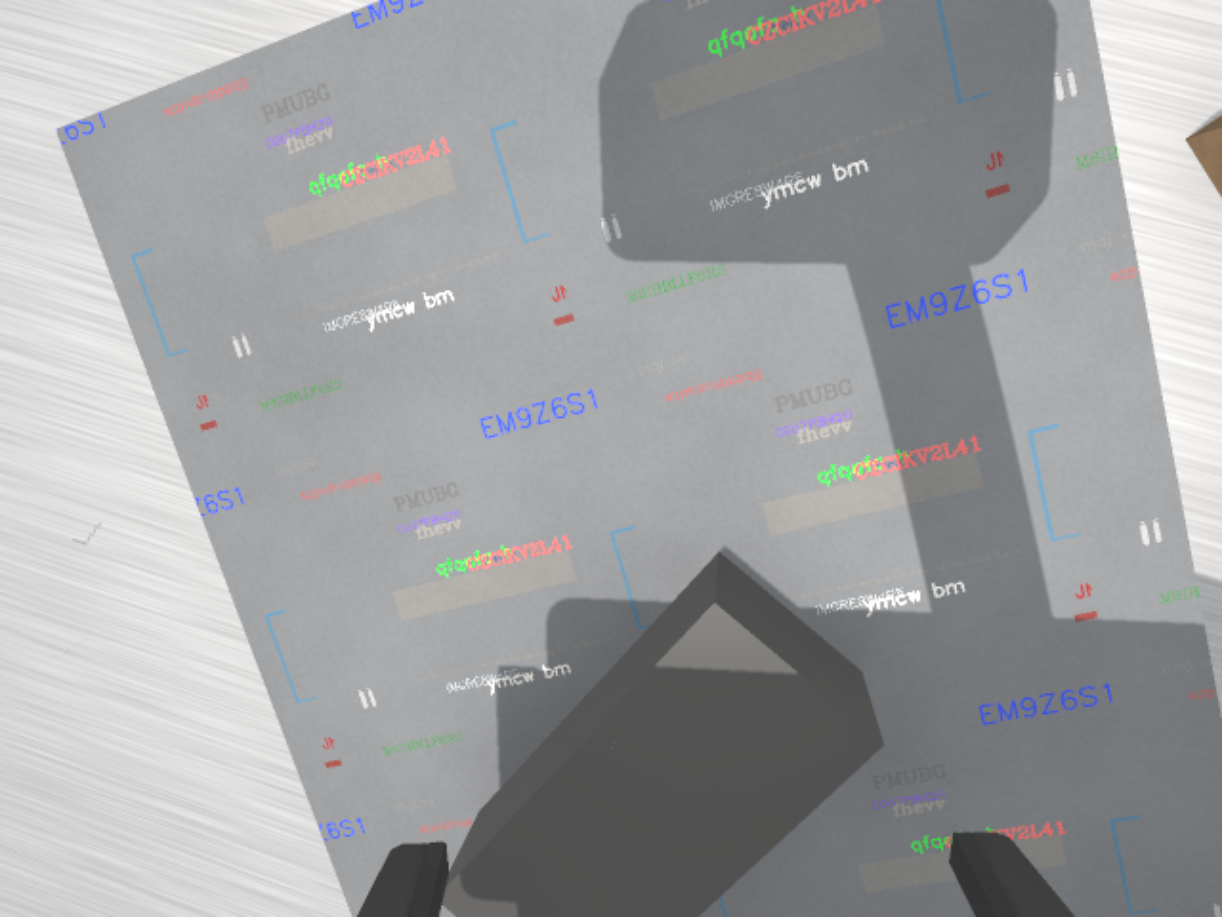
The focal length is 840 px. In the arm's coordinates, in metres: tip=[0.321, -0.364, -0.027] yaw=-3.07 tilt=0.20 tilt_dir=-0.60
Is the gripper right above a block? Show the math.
Block: pixel (673, 767)
Where the gripper would land: (705, 768)
Error right in the picture ≈ -0.005 m
Error up in the picture ≈ 0.000 m
Picture right, in the arm's axes = (cos(yaw), sin(yaw)) = (cos(-3.07), sin(-3.07)) = (-0.997, -0.072)
Picture up, in the arm's axes = (-sin(yaw), cos(yaw)) = (0.072, -0.997)
Move = error right × picture right + error up × picture up = -0.005 × (-0.997, -0.072) + 0.000 × (0.072, -0.997) = (0.005, 0.000) m
Goal = tip + move = (0.321, -0.364) + (0.005, 0.000) = (0.326, -0.364) m
Length of the move = √(0.005² + 0.000²) = 0.005 m
Lined up (within 0.02 m)? 0.005 < 0.02, so yes
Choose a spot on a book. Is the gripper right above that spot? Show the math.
Book: pixel (665, 375)
Where the gripper would land: (705, 768)
Error right in the picture ≈ -0.009 m
Error up in the picture ≈ 0.059 m
Picture right, in the arm's axes = (cos(yaw), sin(yaw)) = (cos(-3.07), sin(-3.07)) = (-0.997, -0.072)
Picture up, in the arm's axes = (-sin(yaw), cos(yaw)) = (0.072, -0.997)
Move = error right × picture right + error up × picture up = -0.009 × (-0.997, -0.072) + 0.059 × (0.072, -0.997) = (0.013, -0.058) m
Goal = tip + move = (0.321, -0.364) + (0.013, -0.058) = (0.334, -0.422) m
Length of the move = √(0.013² + (-0.058)²) = 0.059 m
Lined up (within 0.02 m)? 0.059 ≥ 0.02, so no
